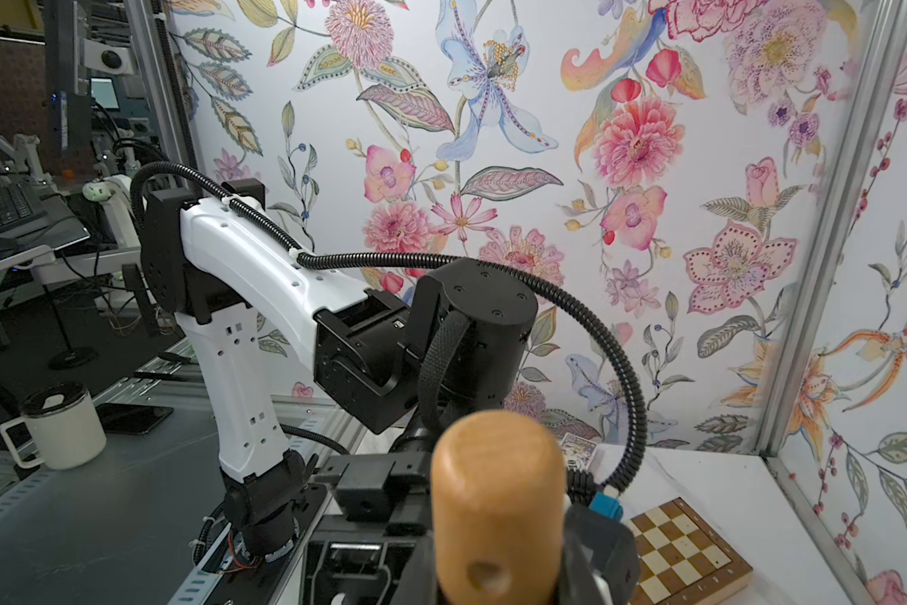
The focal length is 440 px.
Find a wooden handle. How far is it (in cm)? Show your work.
Location: (496, 454)
Edge pixels: (436, 567), (558, 567)
Apparent size = 558 - 436 = 122 px
Actual size ≈ 2.1 cm
Distance from the camera = focal length · actual size / apparent size = 440 · 2.1 / 122 = 7.6 cm
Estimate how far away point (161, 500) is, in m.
0.648
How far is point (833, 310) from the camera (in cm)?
68.0
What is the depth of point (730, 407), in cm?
80.7
